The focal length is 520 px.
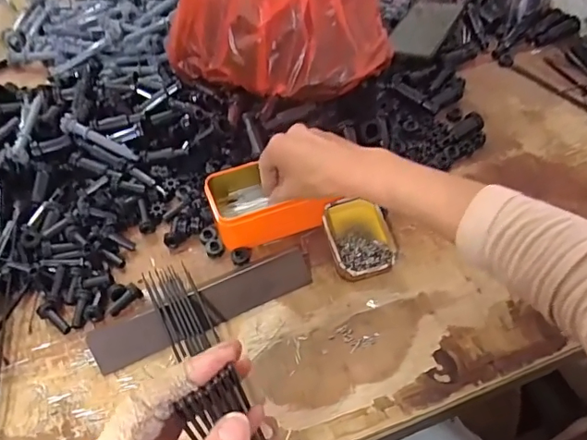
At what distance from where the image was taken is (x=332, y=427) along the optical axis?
1.369 ft

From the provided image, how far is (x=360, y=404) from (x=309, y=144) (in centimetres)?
23.5

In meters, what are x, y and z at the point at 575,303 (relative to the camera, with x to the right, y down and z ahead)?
(0.193, 0.058, 0.344)

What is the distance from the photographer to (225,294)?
19.58 inches

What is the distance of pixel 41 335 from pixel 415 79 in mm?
515

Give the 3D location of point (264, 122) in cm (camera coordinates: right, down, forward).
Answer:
(-3.1, -10.4, 59.9)

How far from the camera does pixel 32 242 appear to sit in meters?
0.54

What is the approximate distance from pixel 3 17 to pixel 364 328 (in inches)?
31.05

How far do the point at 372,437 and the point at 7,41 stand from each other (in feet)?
2.46

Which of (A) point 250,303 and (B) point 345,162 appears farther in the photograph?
(A) point 250,303

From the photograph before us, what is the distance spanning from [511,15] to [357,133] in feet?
1.12

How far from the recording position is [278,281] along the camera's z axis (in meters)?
0.51

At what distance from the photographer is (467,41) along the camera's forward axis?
75.6 centimetres

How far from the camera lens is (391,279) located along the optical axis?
0.52 metres

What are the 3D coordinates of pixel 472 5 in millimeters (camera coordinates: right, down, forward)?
(251, -292, 770)

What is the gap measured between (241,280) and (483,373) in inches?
9.51

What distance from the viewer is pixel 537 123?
0.65 meters

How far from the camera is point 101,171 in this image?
60.5 centimetres

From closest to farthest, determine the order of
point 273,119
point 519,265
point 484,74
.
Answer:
point 519,265
point 273,119
point 484,74

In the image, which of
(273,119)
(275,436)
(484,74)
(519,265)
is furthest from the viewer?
(484,74)

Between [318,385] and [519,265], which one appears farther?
[318,385]

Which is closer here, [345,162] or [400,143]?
[345,162]

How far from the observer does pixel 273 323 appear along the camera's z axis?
0.49 metres
